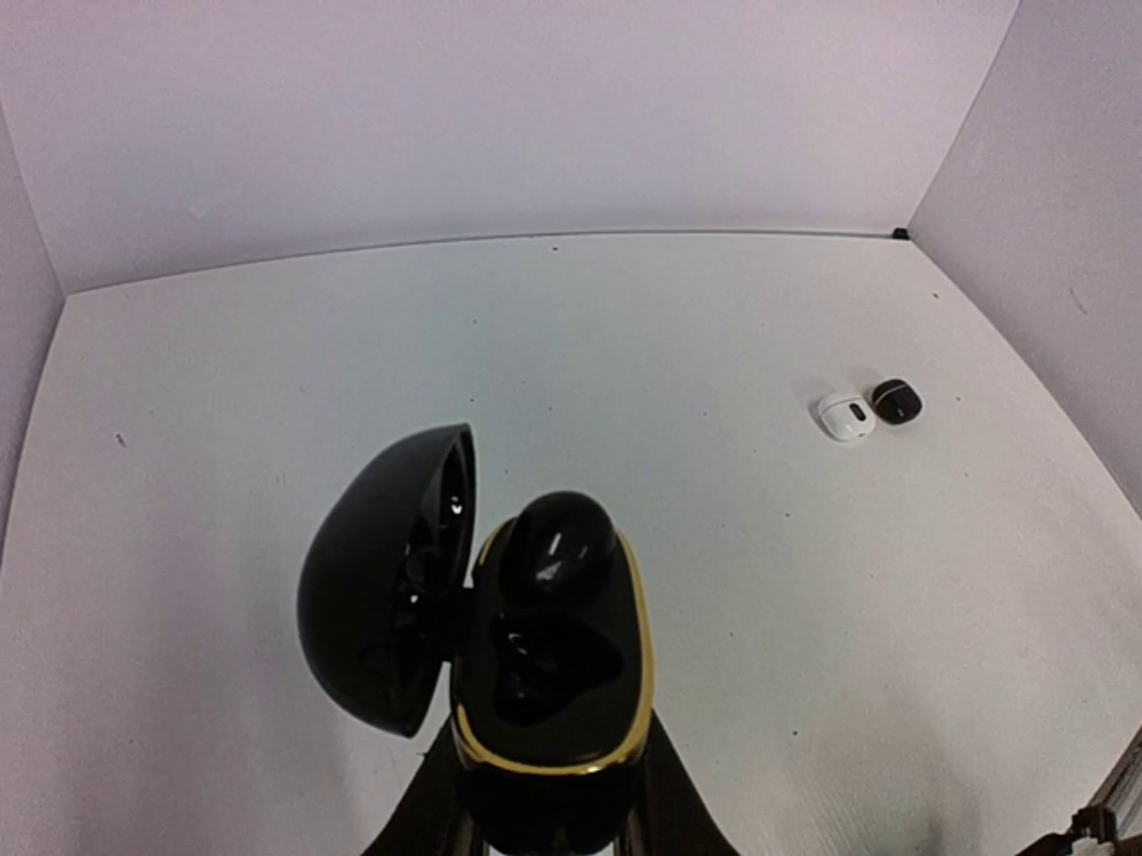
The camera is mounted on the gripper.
**The lid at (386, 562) stays put; if you carried the glossy black earbud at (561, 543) there, would you move it right or left across the image?**
left

**Given a maximum jaw aperture of 3 cm, is the glossy black earbud narrow enough to be grasped between the jaws? Answer yes or no.**
yes

